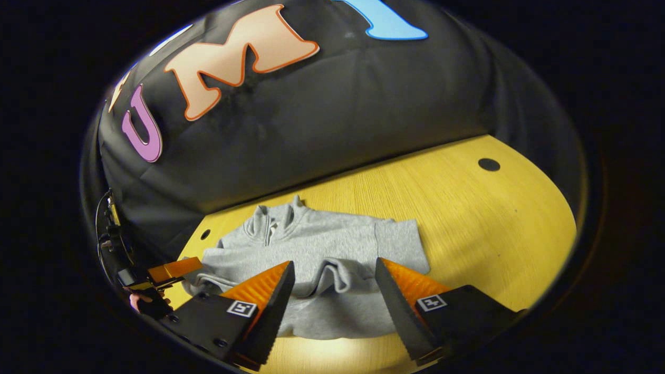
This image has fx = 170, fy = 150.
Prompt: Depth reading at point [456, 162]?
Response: It's 29 centimeters away.

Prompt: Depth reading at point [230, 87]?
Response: It's 26 centimeters away.

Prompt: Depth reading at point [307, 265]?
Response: It's 21 centimeters away.

